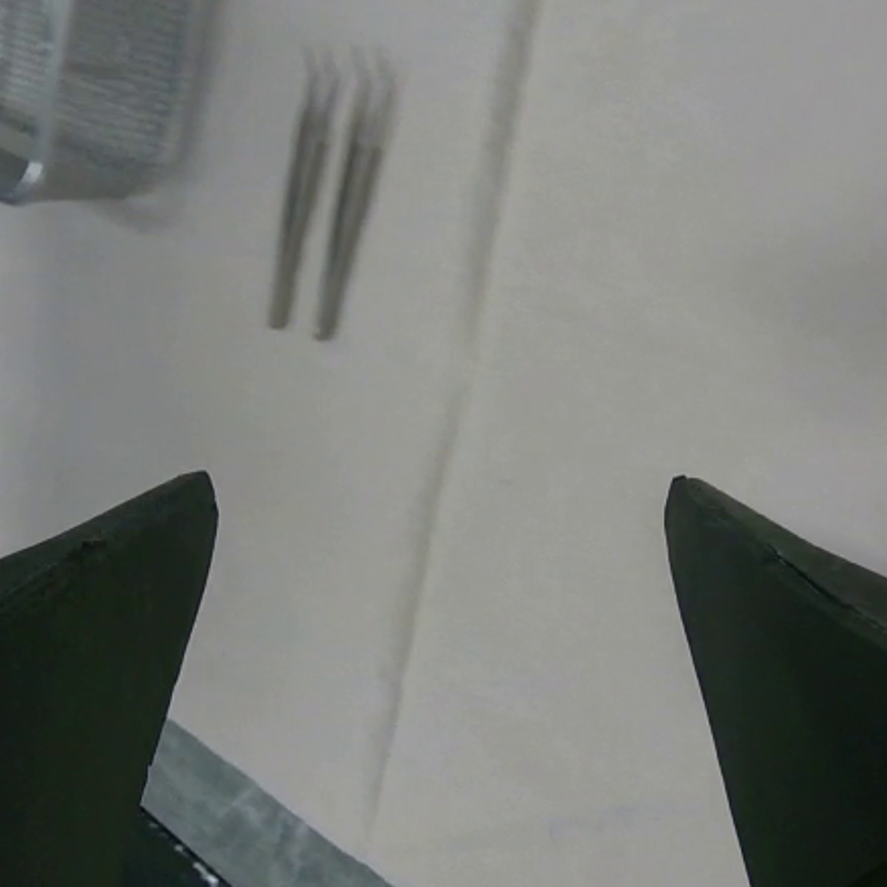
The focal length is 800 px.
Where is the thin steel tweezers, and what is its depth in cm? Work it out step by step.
Pixel: (325, 82)
Edge pixels: (281, 329), (326, 58)
Apparent size = sqrt((326 - 281)**2 + (329 - 58)**2) = 275 px
True size ~ 11.6 cm
Depth = focal length * true size / apparent size = 800 * 11.6 / 275 = 33.7 cm
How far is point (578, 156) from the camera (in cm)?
27.5
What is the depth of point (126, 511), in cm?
12.0
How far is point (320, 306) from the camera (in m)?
0.343
